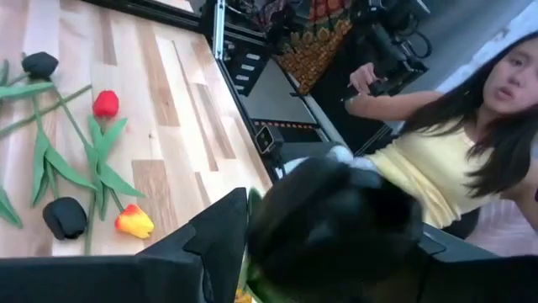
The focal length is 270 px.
(1) In the wrist camera's frame, what's the left/right, up/down and forward/back translation from the broad green leaf at (55, 159) to the flower at (133, 223)? In meters, please. Use signs: + is left and down and forward.
Solution: (-0.099, +0.075, -0.006)
(2) Someone wants to drag the long leaf at (42, 140) to the flower. Do they drag it right or left in the picture?
Solution: right
(3) Compared with 0.07 m, is the flower wider? (Y/N)
Solution: N
(4) The long leaf at (42, 140) stays where it is. Does the flower need to move up or down in the image to get there?
Solution: up
